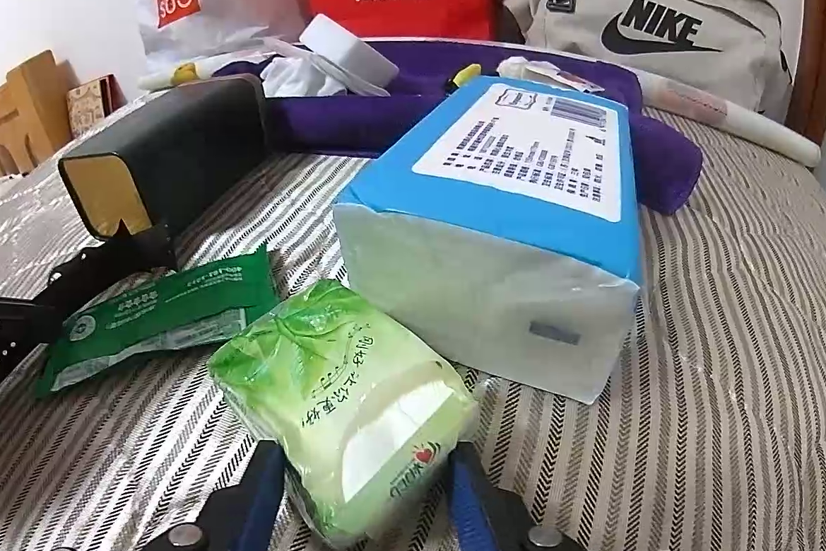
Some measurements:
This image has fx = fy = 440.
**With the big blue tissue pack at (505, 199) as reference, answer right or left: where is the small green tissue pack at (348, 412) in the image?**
left

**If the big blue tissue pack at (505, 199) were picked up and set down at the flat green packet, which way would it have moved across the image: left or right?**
left

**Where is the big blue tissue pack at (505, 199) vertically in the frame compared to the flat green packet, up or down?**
up

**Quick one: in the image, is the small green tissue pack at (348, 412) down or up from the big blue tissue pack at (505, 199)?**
down

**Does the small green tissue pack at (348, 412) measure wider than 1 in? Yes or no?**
yes

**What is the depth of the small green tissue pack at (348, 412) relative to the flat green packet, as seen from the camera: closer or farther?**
closer

